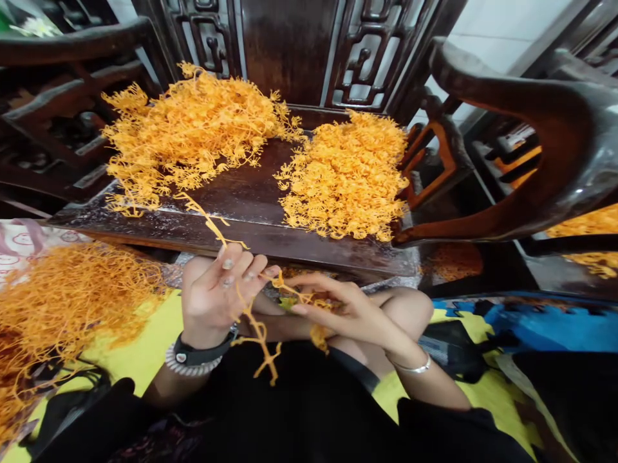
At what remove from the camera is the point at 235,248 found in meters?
0.190

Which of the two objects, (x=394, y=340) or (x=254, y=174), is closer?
(x=394, y=340)

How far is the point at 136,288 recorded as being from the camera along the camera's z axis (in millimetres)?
490

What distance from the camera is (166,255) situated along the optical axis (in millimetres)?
522

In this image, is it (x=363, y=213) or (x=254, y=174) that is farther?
(x=254, y=174)

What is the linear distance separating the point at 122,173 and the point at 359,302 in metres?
0.455

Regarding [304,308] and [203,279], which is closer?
[203,279]

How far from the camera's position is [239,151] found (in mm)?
418

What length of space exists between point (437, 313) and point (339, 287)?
550mm

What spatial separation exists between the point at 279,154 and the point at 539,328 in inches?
38.93

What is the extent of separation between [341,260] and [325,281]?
11.5 cm

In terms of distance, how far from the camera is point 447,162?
0.266m

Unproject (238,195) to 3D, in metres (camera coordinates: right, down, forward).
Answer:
(-0.143, -0.095, 0.395)

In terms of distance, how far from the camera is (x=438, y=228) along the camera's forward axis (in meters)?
0.351

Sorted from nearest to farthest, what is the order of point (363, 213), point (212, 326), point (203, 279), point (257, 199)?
point (203, 279) < point (212, 326) < point (363, 213) < point (257, 199)

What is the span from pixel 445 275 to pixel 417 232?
494 mm

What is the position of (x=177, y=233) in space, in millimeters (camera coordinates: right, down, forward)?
(-223, 5, 326)

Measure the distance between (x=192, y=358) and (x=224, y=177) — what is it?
0.403 m

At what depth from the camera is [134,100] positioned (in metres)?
0.330

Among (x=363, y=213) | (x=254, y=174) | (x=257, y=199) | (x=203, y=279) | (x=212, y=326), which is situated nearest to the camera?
(x=203, y=279)

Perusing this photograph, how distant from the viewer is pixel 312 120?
52.3cm

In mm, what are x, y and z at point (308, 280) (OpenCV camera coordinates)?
(-2, 70, 223)

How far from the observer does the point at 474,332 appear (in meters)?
0.575
